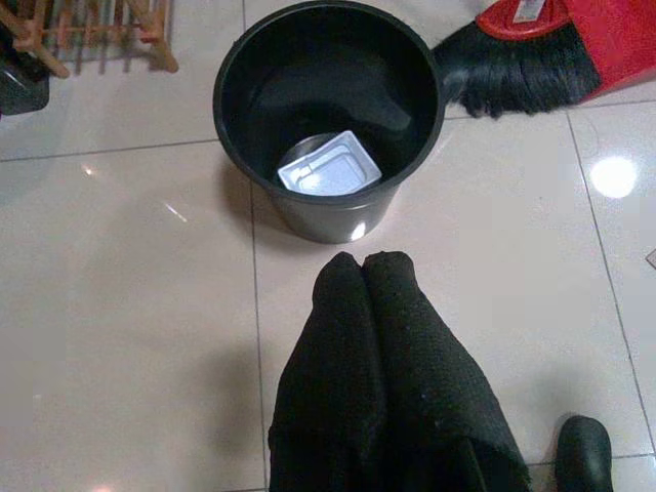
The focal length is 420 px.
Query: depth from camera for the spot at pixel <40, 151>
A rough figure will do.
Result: Roughly 748 mm.
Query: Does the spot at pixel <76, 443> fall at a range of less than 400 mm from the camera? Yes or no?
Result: No.
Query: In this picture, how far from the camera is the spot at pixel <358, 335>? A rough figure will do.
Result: Roughly 65 mm.
